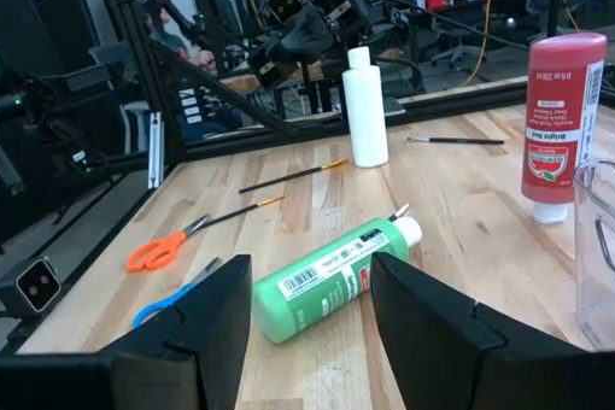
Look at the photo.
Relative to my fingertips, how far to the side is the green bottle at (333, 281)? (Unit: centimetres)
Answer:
Just about 3 centimetres right.
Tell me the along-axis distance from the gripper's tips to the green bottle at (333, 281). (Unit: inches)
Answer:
Approximately 7 inches.
